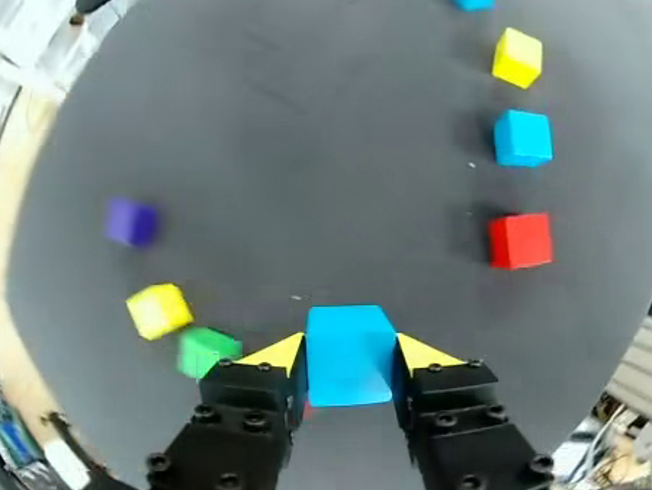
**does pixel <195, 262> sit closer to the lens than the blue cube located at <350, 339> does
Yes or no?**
no

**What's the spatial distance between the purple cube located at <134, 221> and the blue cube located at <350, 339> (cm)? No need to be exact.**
19 centimetres

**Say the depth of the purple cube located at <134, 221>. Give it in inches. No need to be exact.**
Roughly 8 inches from the viewpoint.

